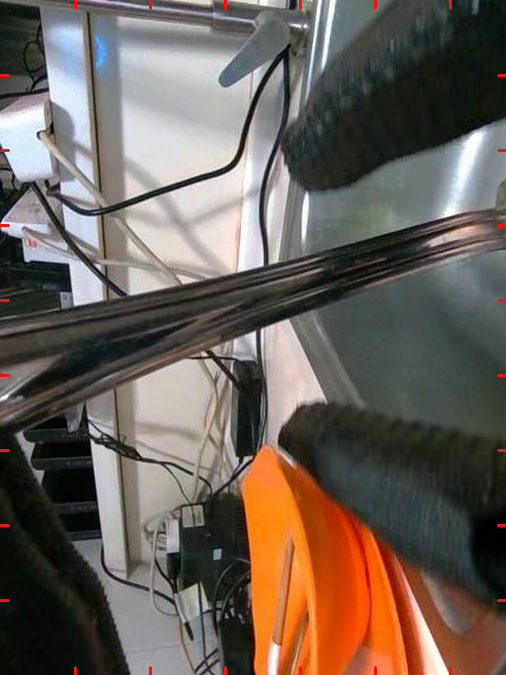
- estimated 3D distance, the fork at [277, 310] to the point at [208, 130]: 19.0 inches
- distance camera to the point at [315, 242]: 18.1 inches
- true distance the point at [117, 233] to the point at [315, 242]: 9.2 inches
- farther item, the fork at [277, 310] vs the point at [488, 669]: The point at [488, 669]
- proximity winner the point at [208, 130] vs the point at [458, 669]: The point at [458, 669]
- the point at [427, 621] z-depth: 9.9 inches
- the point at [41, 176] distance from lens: 18.1 inches
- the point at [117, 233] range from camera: 21.3 inches
